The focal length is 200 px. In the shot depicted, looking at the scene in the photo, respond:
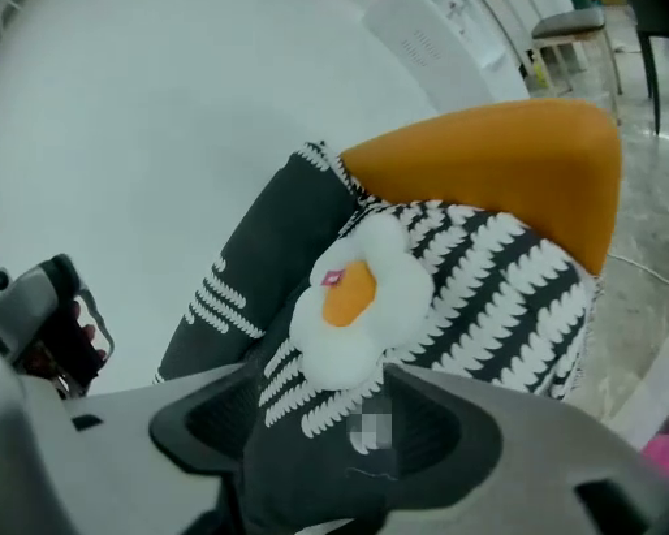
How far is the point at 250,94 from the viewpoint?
1.545 ft

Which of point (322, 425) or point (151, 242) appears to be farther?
point (151, 242)

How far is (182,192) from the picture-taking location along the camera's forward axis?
0.516 m

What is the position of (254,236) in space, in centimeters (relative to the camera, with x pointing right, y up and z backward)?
(-25.4, 10.1, -58.8)

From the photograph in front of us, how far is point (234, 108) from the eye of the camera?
1.556 feet

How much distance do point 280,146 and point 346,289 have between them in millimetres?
529

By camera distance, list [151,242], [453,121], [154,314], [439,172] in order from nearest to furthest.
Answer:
[453,121], [439,172], [151,242], [154,314]

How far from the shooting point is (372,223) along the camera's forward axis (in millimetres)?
367

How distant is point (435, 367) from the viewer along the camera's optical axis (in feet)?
0.755

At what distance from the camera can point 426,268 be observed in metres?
0.309

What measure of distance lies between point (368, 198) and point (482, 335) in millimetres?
472

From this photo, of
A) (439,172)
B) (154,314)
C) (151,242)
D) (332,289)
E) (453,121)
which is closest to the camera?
(453,121)

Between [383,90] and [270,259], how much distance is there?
29.73 inches

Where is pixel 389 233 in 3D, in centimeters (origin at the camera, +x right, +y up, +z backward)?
(9.7, 5.9, -33.7)

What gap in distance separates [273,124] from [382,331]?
2.193ft

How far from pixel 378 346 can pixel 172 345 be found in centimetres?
88.1

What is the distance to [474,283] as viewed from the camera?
0.242 m

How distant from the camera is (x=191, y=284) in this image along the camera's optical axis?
0.635 metres

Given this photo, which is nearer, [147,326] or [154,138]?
[154,138]

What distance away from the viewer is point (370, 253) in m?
0.350

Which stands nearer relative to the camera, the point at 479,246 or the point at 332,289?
the point at 479,246

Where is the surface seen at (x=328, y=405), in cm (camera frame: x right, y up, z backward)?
(-0.6, -24.1, -30.2)

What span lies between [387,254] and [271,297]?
442mm
